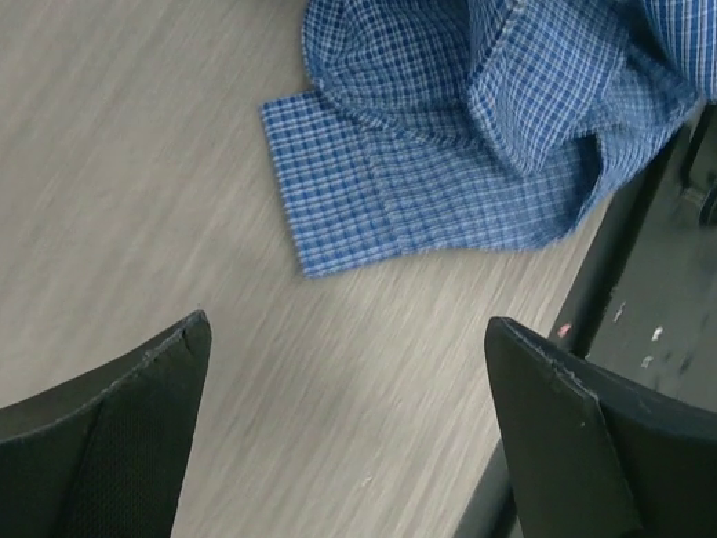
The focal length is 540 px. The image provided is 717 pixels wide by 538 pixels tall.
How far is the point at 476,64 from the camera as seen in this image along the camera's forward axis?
0.827 ft

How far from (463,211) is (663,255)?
128mm

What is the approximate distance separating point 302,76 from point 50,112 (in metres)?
0.138

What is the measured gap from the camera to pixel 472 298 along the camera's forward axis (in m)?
0.308

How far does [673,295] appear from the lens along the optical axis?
12.45 inches

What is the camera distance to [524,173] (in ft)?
0.999

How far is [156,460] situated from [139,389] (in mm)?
19

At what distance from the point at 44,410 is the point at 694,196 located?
0.357 metres

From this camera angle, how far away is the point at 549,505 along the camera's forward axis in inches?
4.23

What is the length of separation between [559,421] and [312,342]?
0.203 m

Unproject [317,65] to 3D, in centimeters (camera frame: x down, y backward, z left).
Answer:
(-11.4, -30.2, 2.3)

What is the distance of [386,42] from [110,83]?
15.4 centimetres

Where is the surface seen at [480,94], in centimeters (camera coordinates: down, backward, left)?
(-8.4, -25.9, -5.9)

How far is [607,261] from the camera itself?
32.1 cm

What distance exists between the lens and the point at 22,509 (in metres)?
0.067

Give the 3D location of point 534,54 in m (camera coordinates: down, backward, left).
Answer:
(-0.116, -0.290, -0.096)

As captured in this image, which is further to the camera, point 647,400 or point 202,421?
point 202,421

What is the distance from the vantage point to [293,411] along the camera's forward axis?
29.0cm

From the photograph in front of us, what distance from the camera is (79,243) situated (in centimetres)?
28.3

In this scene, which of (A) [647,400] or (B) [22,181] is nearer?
(A) [647,400]
